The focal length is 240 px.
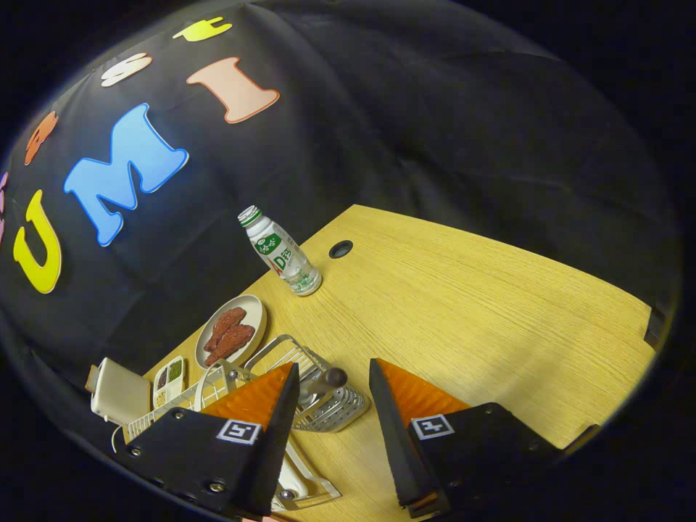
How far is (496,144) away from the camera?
370 mm

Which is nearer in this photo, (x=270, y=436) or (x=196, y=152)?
(x=270, y=436)

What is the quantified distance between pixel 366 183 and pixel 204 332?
1.981 feet

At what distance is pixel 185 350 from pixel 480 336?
0.623m

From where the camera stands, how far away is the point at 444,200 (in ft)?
1.851

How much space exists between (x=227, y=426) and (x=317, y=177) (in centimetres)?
61.4

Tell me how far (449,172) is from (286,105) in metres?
0.462

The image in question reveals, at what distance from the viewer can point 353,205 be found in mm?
597

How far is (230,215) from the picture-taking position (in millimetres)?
510

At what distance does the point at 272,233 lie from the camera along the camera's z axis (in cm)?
32.7

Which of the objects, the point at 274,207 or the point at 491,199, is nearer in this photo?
the point at 491,199

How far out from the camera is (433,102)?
410 millimetres

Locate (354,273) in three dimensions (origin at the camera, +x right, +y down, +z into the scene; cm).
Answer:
(1.0, 2.3, 37.9)

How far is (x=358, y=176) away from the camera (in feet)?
2.057

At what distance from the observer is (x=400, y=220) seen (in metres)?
0.427

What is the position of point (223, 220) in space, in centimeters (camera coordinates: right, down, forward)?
(-29.4, -11.5, 50.5)

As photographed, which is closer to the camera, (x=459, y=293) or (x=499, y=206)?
(x=459, y=293)
